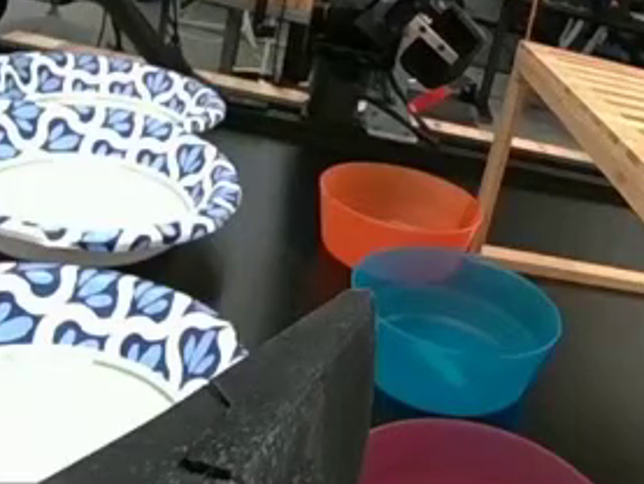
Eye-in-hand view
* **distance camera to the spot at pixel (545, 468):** 0.298 m
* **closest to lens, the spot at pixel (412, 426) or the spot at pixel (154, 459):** the spot at pixel (154, 459)
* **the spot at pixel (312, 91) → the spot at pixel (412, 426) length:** 0.507 m
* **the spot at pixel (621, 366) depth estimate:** 0.460 m
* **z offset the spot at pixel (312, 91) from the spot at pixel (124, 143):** 0.194 m
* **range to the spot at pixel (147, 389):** 0.364 m
